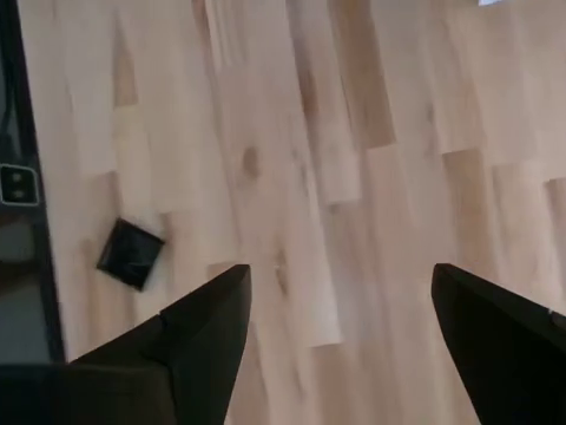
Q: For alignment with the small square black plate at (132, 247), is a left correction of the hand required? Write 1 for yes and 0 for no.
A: 1
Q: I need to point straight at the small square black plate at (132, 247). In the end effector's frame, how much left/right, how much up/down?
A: left: 20.4 cm / down: 12.4 cm
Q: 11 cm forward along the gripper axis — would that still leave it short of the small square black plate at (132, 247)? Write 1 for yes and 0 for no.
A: 1
